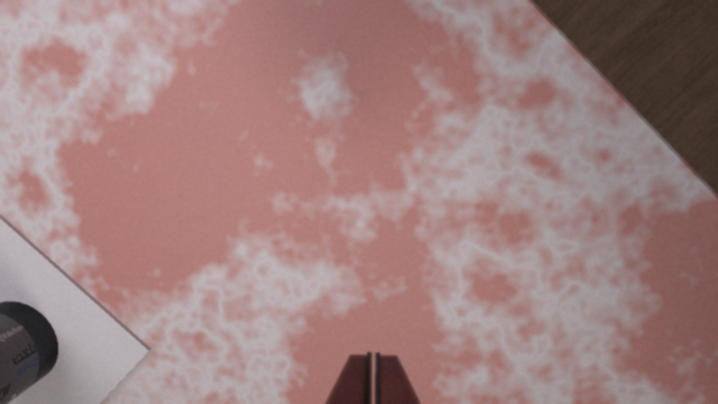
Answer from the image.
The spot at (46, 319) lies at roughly 26.2 centimetres from the camera.
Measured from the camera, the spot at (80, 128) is 24.3 centimetres away.
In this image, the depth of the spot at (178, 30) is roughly 23.0 centimetres.
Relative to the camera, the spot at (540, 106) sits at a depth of 22.2 centimetres.
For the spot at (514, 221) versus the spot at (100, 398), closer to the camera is the spot at (514, 221).
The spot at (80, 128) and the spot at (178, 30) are 7.5 centimetres apart.
